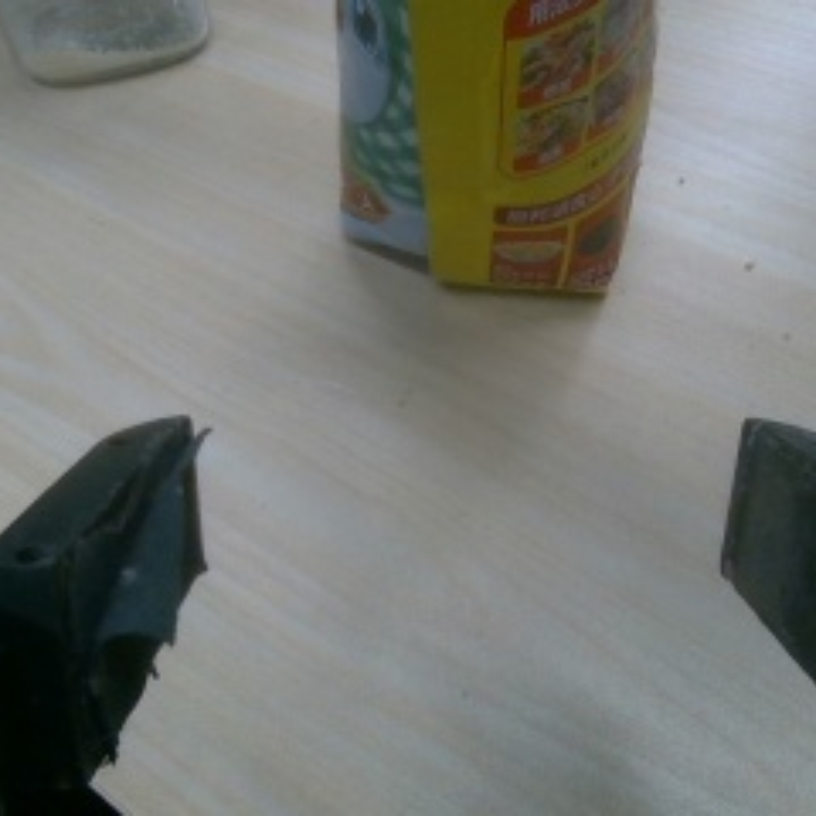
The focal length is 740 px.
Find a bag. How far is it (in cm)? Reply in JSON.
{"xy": [508, 137], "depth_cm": 14.6}
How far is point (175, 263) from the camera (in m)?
0.21
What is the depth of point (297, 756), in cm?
12.9
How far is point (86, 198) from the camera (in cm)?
22.7
